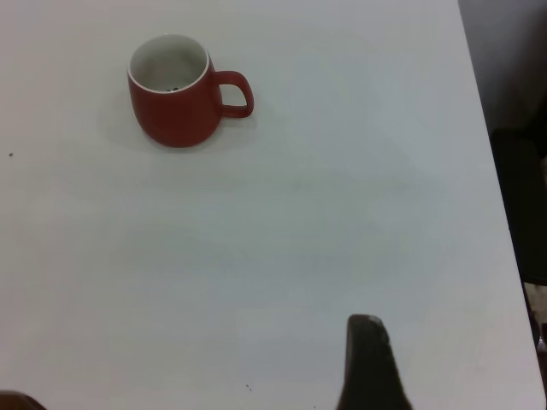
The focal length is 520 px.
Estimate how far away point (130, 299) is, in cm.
47.9
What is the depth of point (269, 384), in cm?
44.3
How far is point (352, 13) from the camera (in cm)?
66.3
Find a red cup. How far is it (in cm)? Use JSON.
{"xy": [175, 81], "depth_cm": 57.7}
